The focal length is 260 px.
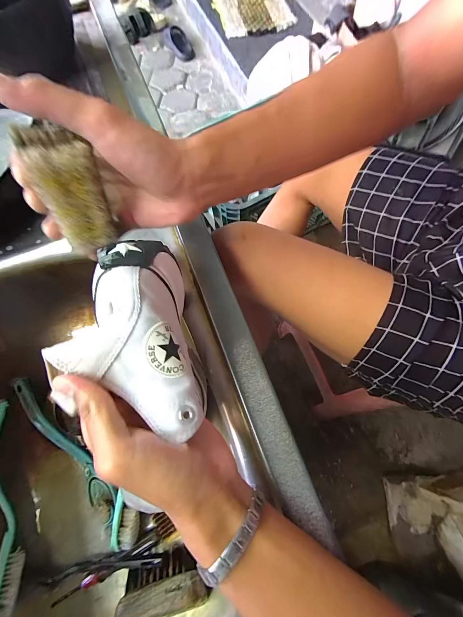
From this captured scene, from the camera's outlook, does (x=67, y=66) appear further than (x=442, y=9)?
Yes

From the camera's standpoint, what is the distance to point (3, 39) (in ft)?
1.148

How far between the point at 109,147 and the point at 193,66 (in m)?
1.919

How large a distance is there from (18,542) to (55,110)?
0.449m

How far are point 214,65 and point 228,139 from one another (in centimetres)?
182.9

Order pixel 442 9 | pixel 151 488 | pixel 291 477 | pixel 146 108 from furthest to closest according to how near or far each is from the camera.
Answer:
pixel 146 108 > pixel 442 9 > pixel 291 477 > pixel 151 488

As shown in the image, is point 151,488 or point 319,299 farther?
point 319,299

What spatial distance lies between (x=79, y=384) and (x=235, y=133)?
0.738 ft

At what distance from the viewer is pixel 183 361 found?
17.8 centimetres

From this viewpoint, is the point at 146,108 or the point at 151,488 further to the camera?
the point at 146,108

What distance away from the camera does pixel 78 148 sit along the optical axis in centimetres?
18.5

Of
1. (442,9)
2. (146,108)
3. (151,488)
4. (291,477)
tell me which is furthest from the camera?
(146,108)

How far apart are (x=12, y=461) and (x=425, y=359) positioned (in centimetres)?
53.9

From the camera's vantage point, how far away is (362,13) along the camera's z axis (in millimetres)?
1153

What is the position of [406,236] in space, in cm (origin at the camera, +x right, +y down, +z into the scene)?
(27.4, -10.7, 43.5)

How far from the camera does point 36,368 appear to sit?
366 millimetres

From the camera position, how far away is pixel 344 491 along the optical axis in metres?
0.757

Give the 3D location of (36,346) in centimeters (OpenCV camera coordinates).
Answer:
(-28.6, 6.0, 36.4)

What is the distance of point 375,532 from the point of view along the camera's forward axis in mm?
806

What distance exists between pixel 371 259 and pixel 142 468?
1.593 feet

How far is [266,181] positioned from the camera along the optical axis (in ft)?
0.899

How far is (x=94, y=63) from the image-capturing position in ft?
1.421

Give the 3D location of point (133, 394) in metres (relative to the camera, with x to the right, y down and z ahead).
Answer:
(-0.066, 0.059, 0.165)
